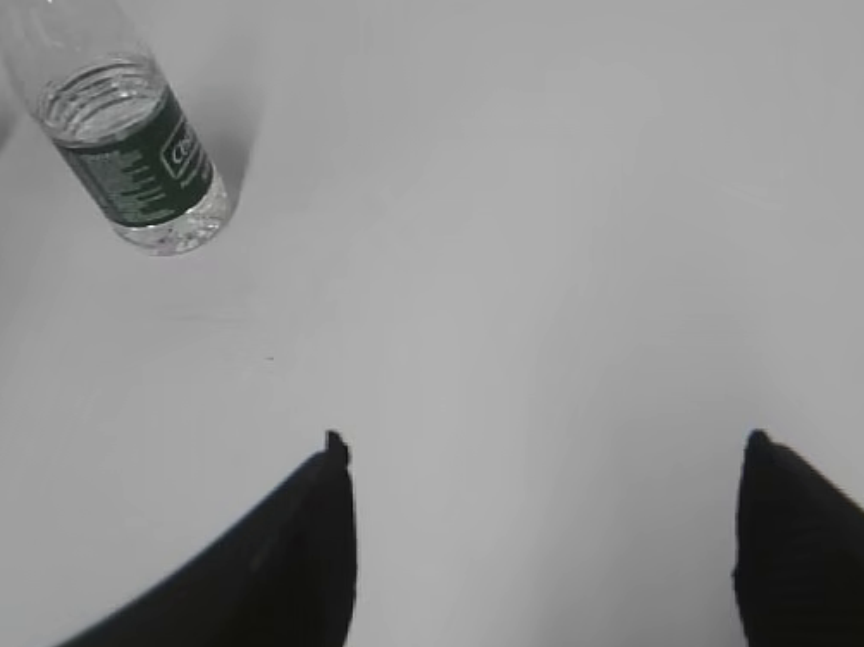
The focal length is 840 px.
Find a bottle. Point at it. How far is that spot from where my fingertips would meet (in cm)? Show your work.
Where the fingertips would meet: at (544, 502), depth ≈ 12.1 cm
Bottle: at (135, 143), depth ≈ 39.6 cm
Forward = object depth − fingertip depth = 39.6 − 12.1 = 27.5 cm
Right of the fingertips ≈ -19.3 cm
Down from the fingertips ≈ -11.0 cm
Straight-line distance = √(forward² + right² + down²) = √(27.5² + (-19.3)² + (-11.0)²) = 35.4 cm
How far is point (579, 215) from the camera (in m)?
0.47
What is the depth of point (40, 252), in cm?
46.5
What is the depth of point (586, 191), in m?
0.48
